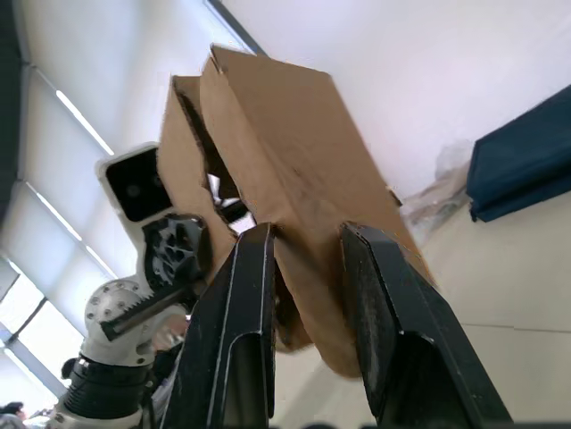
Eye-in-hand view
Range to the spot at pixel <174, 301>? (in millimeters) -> Approx. 174mm
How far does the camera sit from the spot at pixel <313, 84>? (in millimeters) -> Approx. 142mm
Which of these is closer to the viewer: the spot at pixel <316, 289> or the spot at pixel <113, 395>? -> The spot at pixel <316, 289>
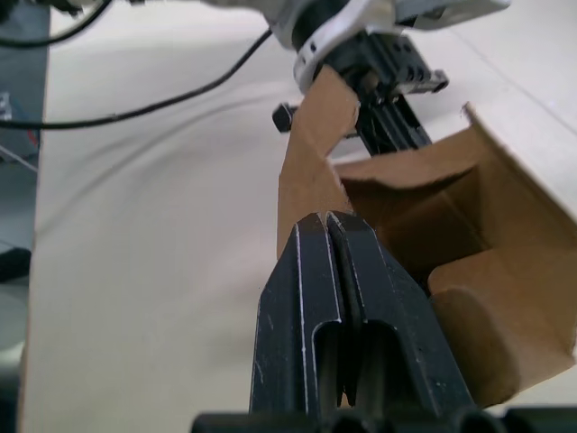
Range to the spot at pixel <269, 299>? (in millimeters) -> Approx. 64mm
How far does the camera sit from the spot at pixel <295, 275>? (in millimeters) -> Approx. 66mm
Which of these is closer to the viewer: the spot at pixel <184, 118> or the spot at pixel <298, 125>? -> The spot at pixel <298, 125>
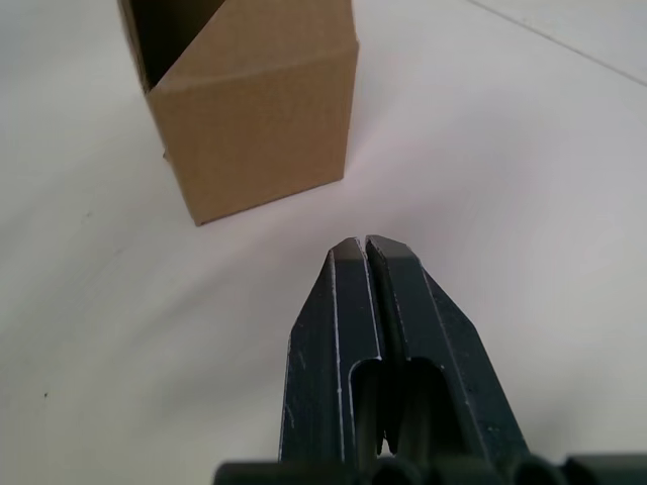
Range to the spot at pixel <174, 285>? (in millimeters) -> Approx. 152mm
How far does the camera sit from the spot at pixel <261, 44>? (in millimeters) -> Approx. 113mm
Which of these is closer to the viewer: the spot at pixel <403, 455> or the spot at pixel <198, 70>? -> The spot at pixel <403, 455>
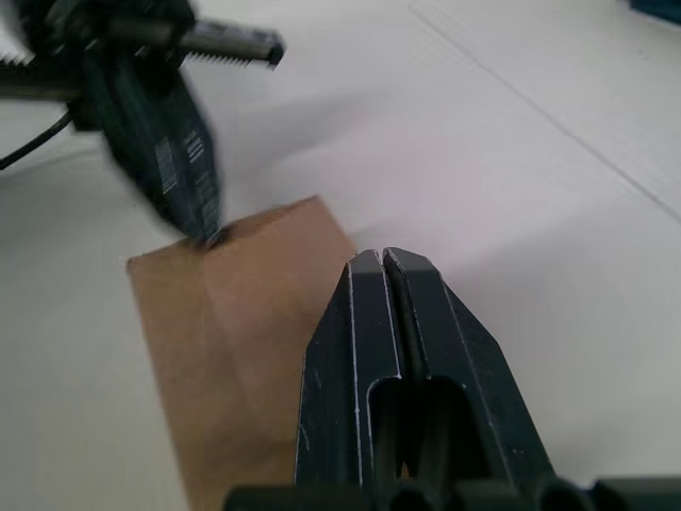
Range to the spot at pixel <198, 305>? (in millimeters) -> Approx. 114mm
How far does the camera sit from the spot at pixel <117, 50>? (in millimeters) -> Approx. 132mm
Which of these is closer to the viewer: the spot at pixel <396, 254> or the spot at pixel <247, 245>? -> The spot at pixel <396, 254>
